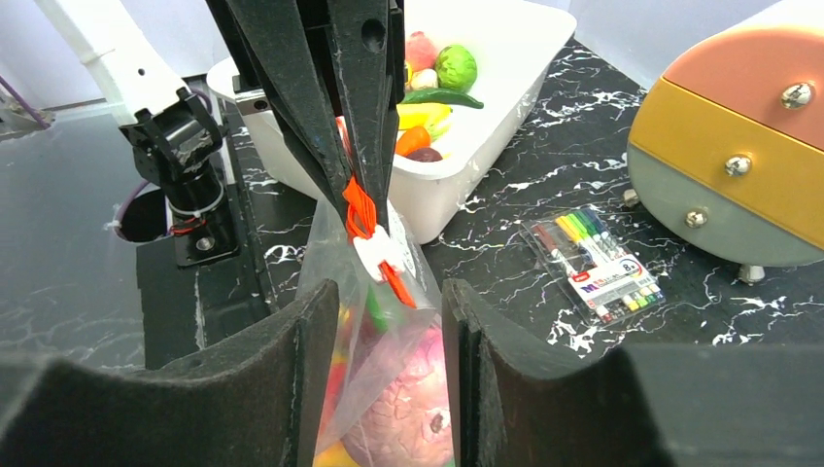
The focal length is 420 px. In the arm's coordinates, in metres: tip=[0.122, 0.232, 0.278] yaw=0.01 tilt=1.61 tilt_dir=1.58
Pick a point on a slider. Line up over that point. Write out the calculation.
Slider: pixel (382, 255)
Where the gripper would land: (389, 286)
Gap right in the image ≈ -0.002 m
Gap up in the image ≈ 0.000 m
Image right, in the arm's axes = (cos(yaw), sin(yaw)) = (cos(0.01), sin(0.01)) = (1.000, 0.010)
Image up, in the arm's axes = (-sin(yaw), cos(yaw)) = (-0.010, 1.000)
Move = gap right * image right + gap up * image up = -0.002 * (1.000, 0.010) + 0.000 * (-0.010, 1.000) = (-0.002, 0.000) m
Goal = tip + move = (0.122, 0.232) + (-0.002, 0.000) = (0.120, 0.232) m
Distance to move = sqrt((-0.002)^2 + 0.000^2) = 0.002 m
Already lined up (within 0.02 m)? 0.002 < 0.02, so yes
